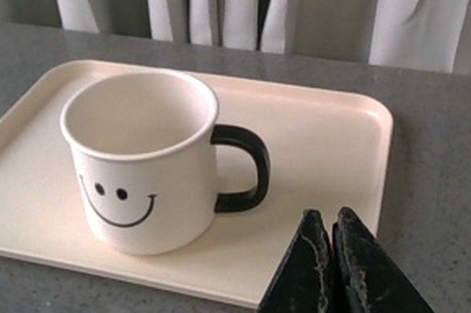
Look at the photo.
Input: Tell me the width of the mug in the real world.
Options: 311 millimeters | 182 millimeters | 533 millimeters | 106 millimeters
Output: 106 millimeters
